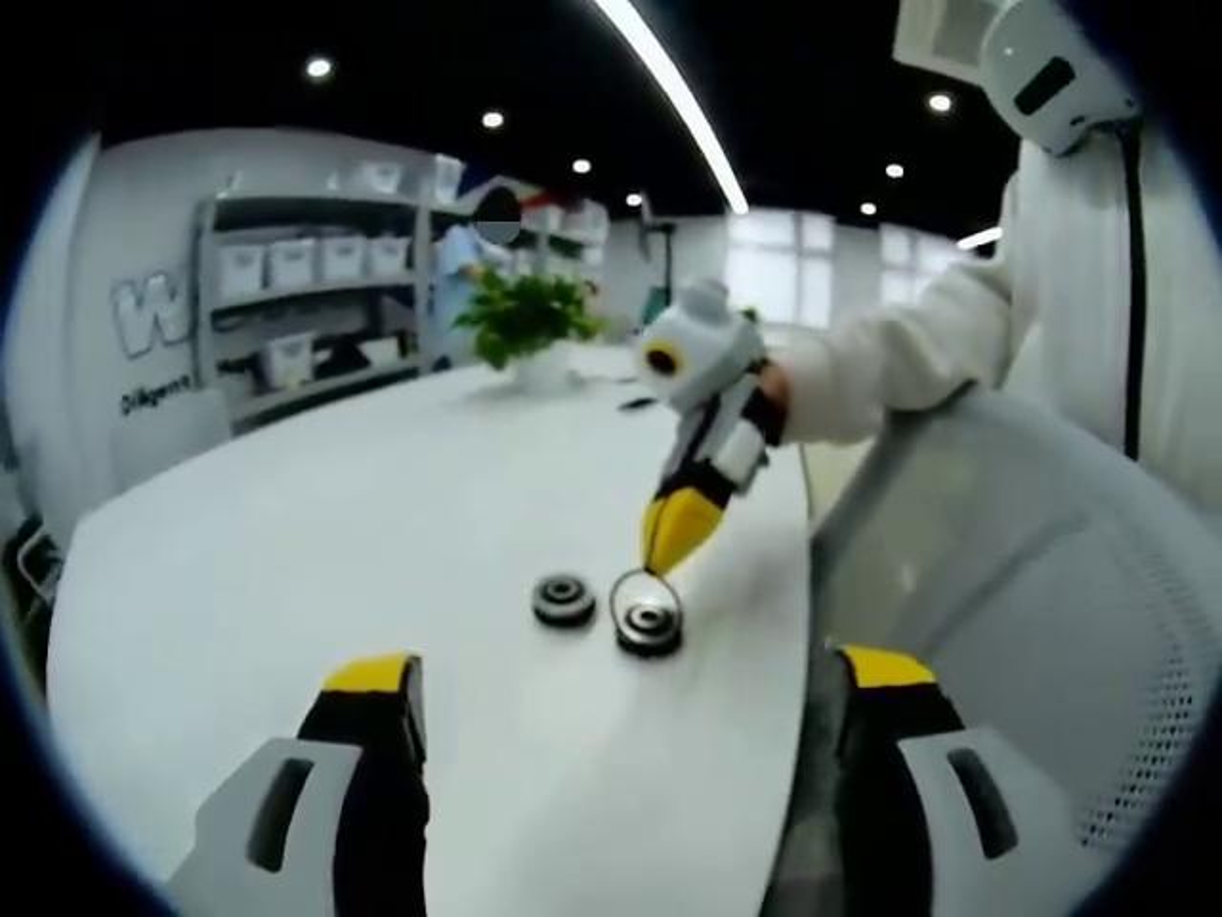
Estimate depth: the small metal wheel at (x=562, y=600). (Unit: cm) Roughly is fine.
25 centimeters
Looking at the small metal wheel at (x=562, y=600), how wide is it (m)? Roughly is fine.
0.04 meters
